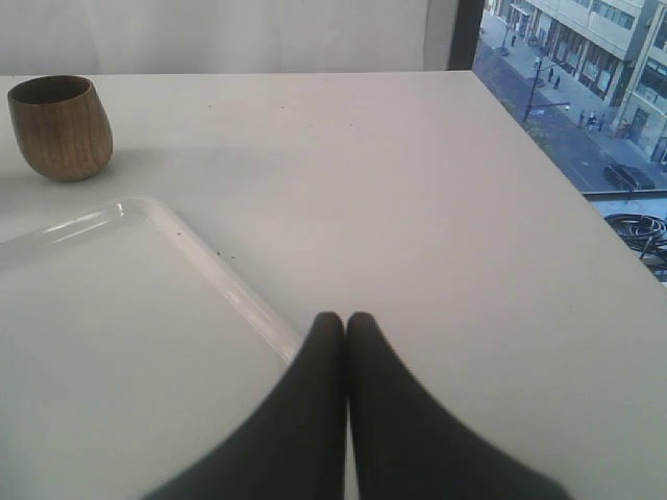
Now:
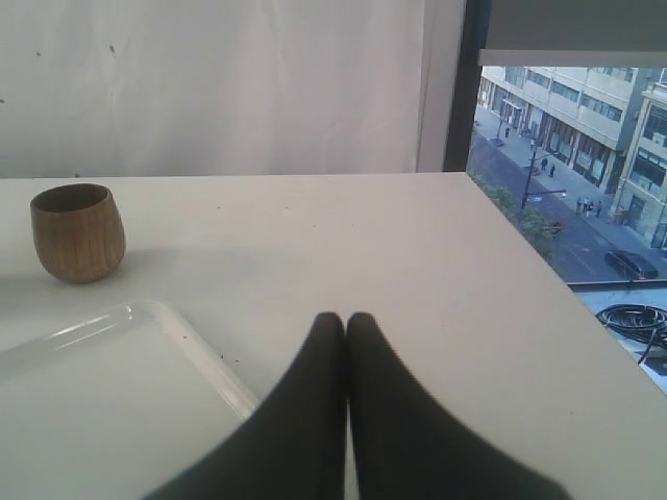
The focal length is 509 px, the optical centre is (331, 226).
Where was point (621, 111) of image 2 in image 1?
[633, 18]
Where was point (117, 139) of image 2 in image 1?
[98, 32]
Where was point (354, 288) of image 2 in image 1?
[354, 189]
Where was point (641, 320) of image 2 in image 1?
[637, 229]
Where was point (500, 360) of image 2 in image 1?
[503, 259]
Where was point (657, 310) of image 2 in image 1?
[654, 220]
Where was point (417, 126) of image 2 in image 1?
[422, 22]
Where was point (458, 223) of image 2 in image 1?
[462, 125]
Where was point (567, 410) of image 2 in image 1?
[569, 306]
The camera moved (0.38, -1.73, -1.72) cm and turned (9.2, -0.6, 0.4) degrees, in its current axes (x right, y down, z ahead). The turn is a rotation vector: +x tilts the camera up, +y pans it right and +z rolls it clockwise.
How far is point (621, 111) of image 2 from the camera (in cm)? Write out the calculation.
Same point in image 1: (633, 18)
Lens distortion: small
With the camera's turn undone = (633, 18) rotated by (-9.2, 0.6, -0.4) degrees = (624, 105)
Shift in y = 105 - 111 = -6 px, too small to triangulate
Depth by eye ≈ 202.7 cm
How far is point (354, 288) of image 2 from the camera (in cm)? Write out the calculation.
Same point in image 1: (354, 189)
Lens distortion: small
With the camera's turn undone = (354, 189) rotated by (-9.2, 0.6, -0.4) degrees = (359, 271)
Shift in y = 271 - 288 = -17 px
Pixels from centre = 271 - 226 = 45 px
Depth = (focal length * move down - pixels from centre * move ahead) / shift = (509 * (-1.73) - 45 * (-1.72)) / (-17) = (-880.57 - (-77.4)) / (-17) = -803.17 / (-17) = 47.2 cm
